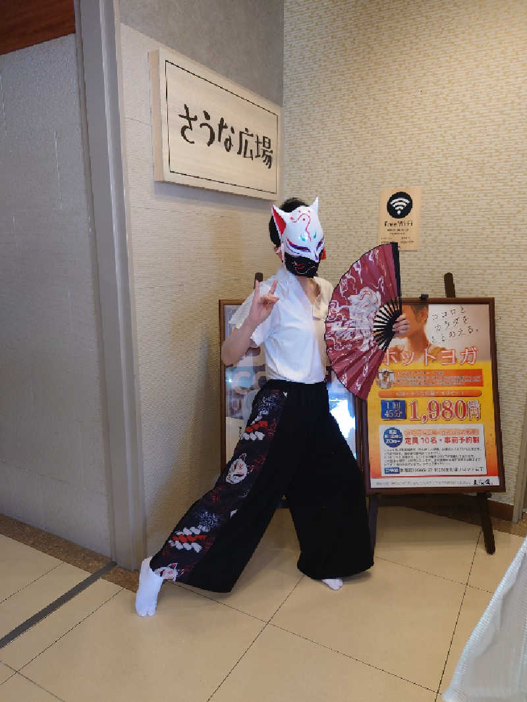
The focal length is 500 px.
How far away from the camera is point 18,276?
2.12m

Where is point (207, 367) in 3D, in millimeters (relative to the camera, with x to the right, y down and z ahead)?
(-259, 74, 2287)

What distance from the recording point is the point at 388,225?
249cm

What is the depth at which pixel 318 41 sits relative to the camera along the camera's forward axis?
8.16ft

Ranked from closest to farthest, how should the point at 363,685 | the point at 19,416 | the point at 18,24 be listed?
the point at 363,685 → the point at 18,24 → the point at 19,416

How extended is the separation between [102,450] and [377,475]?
3.89 feet

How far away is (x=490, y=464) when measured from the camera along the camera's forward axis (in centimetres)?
219

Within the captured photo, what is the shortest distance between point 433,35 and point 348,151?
0.60 metres

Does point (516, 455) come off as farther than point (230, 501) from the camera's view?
Yes

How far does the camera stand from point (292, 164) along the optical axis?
2686mm

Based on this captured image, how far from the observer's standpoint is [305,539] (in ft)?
6.58

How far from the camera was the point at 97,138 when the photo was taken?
1.74 meters

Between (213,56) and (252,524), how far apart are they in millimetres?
1903

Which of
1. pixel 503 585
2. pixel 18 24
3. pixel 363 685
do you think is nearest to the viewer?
pixel 503 585

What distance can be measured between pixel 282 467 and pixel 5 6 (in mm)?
2027

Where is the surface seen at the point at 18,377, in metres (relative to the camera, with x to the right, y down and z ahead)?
(-1.11, 0.12, 2.25)

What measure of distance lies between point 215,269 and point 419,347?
3.23 ft

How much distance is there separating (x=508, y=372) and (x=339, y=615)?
1359 mm

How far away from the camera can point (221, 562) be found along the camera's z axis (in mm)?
1828

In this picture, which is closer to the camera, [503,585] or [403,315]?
[503,585]

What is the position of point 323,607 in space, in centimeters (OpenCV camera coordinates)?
(22, 96, 185)

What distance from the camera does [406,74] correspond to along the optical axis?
7.64ft
